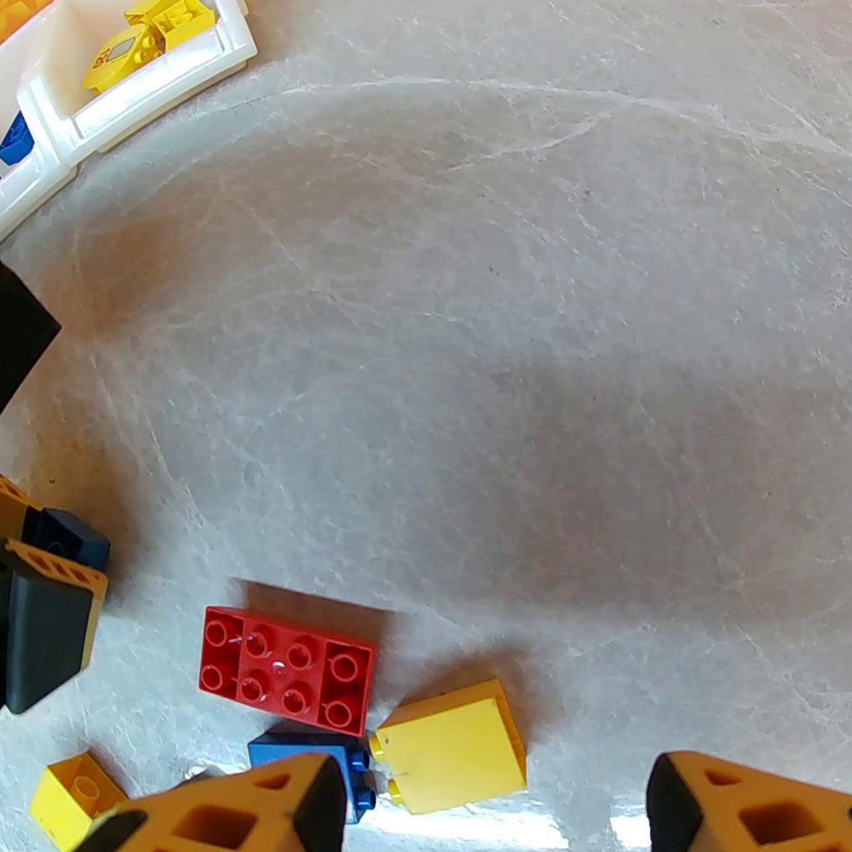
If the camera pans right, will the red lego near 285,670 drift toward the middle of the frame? No.
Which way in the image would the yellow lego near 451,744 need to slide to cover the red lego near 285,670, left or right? Left.
